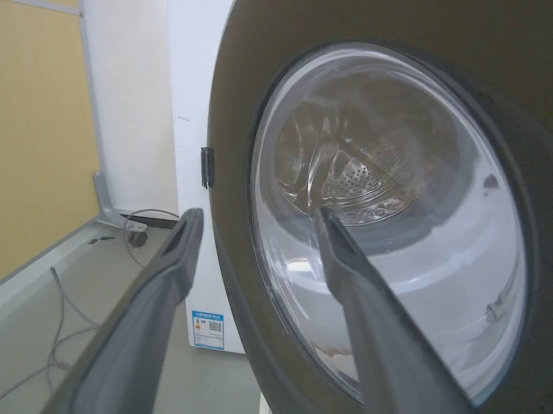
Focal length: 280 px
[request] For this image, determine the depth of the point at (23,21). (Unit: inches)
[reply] The depth is 25.4 in.
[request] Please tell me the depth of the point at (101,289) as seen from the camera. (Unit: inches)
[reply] 32.3 in.
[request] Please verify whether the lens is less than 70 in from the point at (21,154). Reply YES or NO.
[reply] YES.
